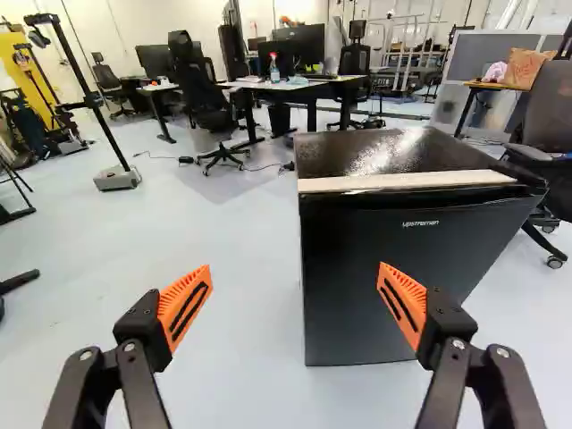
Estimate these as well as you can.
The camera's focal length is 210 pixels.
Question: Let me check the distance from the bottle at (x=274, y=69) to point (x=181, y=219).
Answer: roughly 5.2 feet

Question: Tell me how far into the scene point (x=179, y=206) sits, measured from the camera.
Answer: roughly 6.3 feet

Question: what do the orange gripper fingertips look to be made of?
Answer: ribbed plastic or rubber

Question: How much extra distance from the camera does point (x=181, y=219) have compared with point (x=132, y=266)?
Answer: roughly 1.3 feet

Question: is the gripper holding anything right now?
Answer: No, there's nothing between its fingers.

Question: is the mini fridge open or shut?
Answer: shut

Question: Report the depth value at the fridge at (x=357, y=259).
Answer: roughly 1.6 feet

